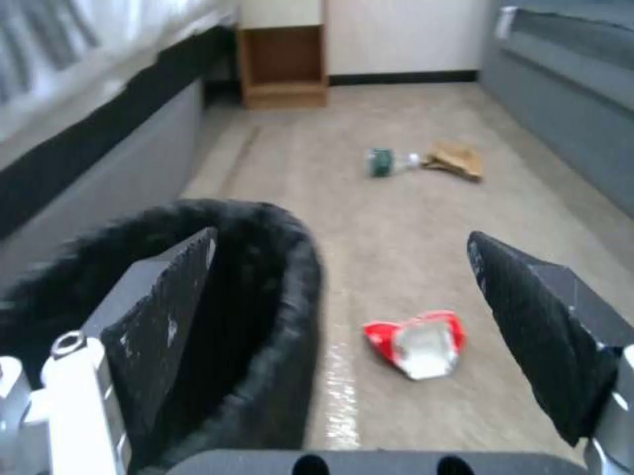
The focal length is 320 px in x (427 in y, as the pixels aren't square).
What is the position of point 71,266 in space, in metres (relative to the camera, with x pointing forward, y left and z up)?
(0.300, 0.232, -0.019)

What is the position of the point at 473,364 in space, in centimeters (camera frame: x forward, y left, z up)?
(52.4, -25.5, -15.4)

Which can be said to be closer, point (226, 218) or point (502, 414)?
point (226, 218)

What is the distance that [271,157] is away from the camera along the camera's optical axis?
114.3cm

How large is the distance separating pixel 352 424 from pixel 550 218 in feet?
2.260

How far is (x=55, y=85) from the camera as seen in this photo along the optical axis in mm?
467

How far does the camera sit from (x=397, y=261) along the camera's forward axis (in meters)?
0.715

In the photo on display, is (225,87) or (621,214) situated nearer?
(621,214)

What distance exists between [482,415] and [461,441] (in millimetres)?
51

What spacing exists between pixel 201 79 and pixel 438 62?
1231 mm

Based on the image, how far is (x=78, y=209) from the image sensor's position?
58.8 cm

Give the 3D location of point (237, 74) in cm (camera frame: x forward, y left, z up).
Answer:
(169.8, 42.6, 65.5)

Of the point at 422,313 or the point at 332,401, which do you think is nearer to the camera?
the point at 332,401

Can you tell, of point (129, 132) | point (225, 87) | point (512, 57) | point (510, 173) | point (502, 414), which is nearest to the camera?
point (502, 414)

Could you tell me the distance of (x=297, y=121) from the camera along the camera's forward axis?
1392 mm

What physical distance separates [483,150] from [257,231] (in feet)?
3.387

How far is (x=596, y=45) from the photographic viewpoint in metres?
0.851

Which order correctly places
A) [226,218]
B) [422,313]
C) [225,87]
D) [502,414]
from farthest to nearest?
[225,87] > [422,313] > [502,414] > [226,218]

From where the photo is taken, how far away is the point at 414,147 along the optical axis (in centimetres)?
115.2

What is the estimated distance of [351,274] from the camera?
27.26 inches

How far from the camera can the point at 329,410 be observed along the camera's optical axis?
1.572 ft

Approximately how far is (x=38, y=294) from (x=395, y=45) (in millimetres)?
1754

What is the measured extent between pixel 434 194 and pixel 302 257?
74.0 cm
